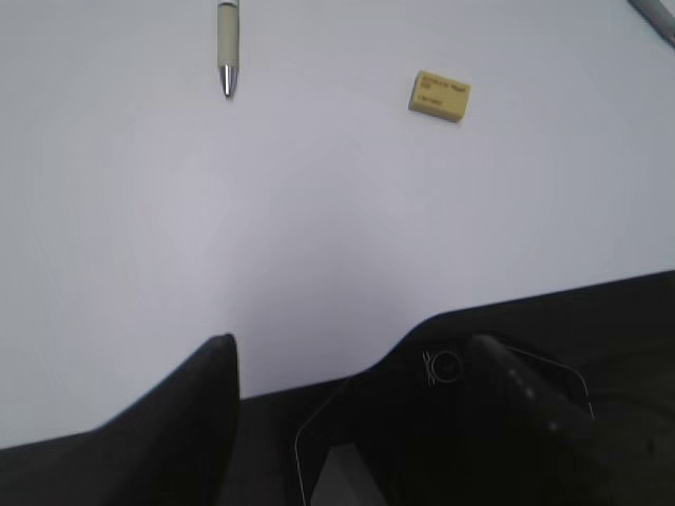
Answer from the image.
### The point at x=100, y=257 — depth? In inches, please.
10.8 in

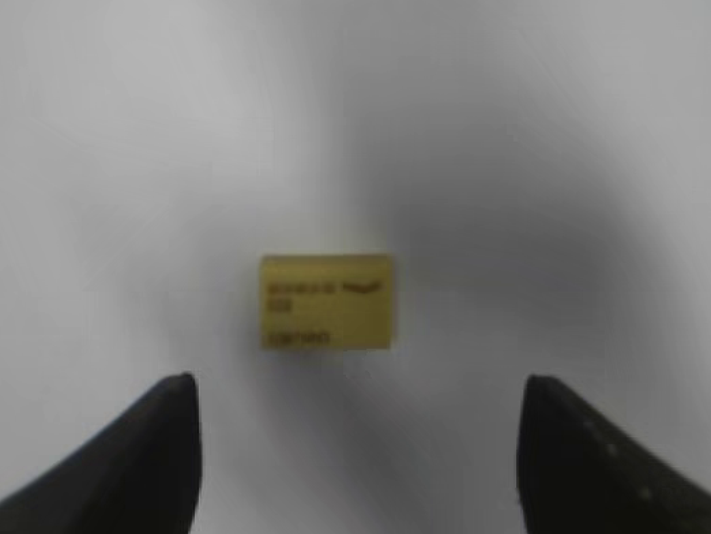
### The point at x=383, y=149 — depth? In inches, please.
6.3 in

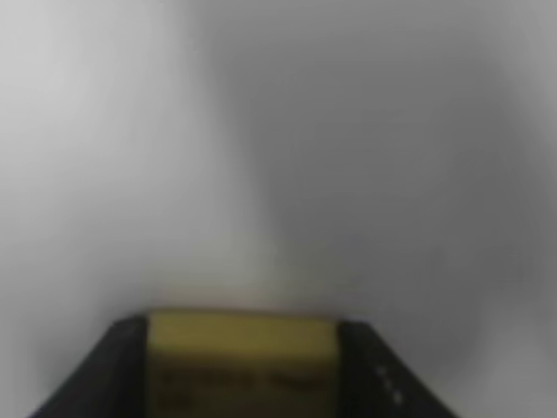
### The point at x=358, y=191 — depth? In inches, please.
4.6 in

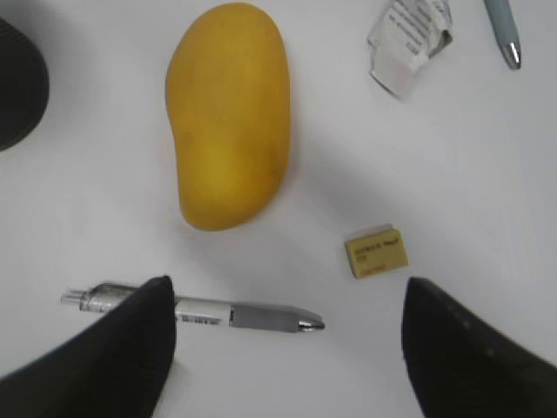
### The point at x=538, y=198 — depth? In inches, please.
10.6 in

